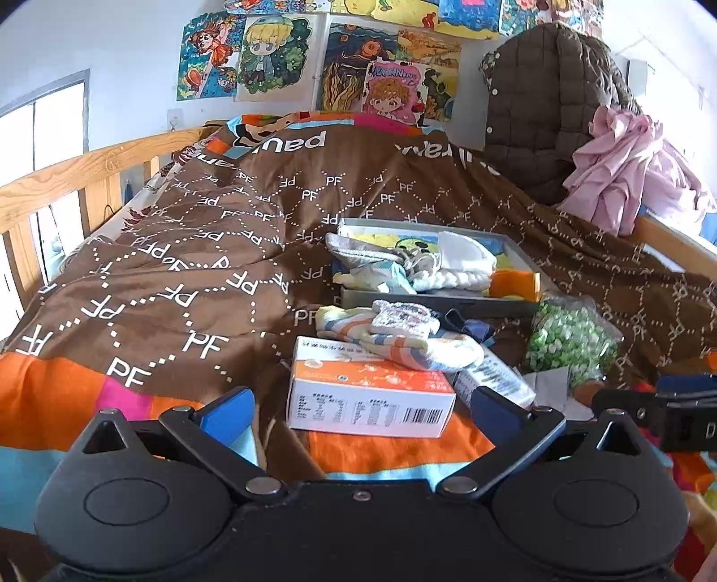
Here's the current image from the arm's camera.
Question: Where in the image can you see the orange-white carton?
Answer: (x=368, y=399)

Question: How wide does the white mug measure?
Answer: No white mug visible

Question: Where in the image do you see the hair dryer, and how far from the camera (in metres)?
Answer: Not found

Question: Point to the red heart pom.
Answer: Not in frame

